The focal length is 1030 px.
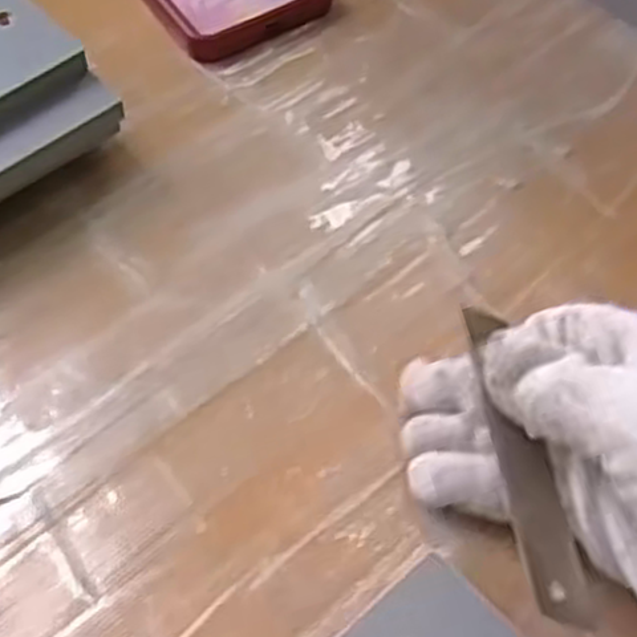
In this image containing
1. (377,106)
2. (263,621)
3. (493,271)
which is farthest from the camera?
(377,106)

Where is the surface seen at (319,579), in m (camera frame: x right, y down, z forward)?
(0.000, 0.087, 0.345)

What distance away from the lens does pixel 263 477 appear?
36.4 centimetres

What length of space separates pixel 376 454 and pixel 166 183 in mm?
150

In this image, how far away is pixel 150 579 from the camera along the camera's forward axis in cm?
34.3

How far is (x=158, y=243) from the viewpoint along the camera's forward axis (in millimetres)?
416

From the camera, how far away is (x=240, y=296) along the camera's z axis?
0.40m

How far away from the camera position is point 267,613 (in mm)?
339

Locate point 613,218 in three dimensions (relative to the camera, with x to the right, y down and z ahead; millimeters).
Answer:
(123, -42, 438)

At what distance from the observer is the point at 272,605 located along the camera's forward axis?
0.34m

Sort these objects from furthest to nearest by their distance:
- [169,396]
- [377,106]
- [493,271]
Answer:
1. [377,106]
2. [493,271]
3. [169,396]

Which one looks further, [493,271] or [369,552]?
[493,271]

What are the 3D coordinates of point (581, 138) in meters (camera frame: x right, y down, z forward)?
(0.116, -0.079, 0.459)

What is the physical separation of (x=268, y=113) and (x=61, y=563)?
0.22 metres

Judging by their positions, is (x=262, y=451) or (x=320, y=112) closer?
(x=262, y=451)

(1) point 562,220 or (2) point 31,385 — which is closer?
(2) point 31,385

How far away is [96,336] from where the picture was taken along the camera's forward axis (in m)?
0.39

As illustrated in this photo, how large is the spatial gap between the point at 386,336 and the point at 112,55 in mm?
201

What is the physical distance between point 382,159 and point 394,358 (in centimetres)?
9.8

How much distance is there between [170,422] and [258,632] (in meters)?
0.08

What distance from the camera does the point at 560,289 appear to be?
1.371ft

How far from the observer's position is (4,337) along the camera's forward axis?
391 millimetres

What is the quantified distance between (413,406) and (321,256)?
80 mm
